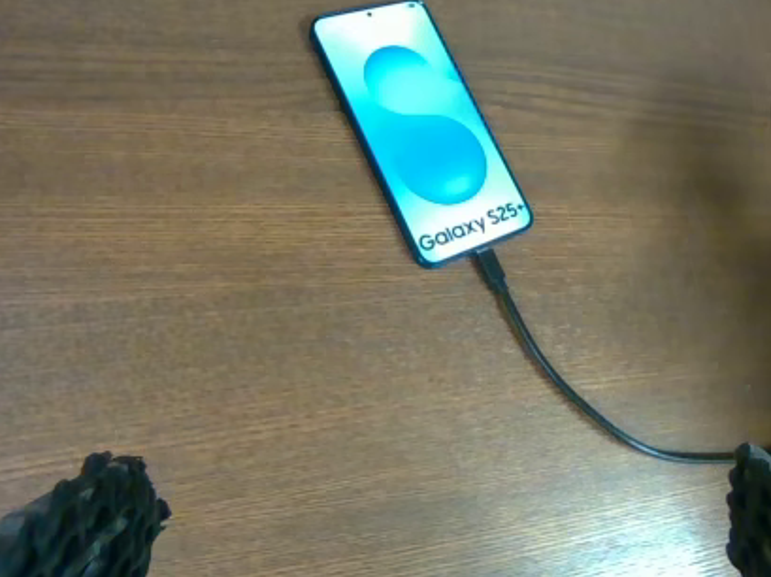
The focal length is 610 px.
Taking its longest dimension, the phone measures about 6 inches.
The camera sees the phone at a depth of 13 inches.
